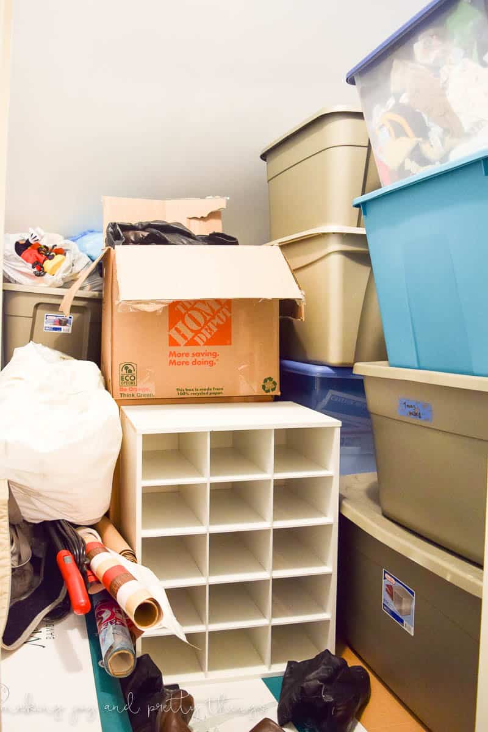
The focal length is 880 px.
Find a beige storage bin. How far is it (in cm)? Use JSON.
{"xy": [330, 296], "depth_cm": 278.1}
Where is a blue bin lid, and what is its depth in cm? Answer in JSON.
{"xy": [318, 369], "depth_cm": 282.6}
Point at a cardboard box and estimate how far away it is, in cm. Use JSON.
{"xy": [191, 310], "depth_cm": 280.2}
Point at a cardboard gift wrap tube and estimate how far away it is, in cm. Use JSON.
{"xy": [123, 586], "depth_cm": 222.7}
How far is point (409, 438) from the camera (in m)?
2.360
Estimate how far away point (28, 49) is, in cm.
302.4
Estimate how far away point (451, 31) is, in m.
2.226
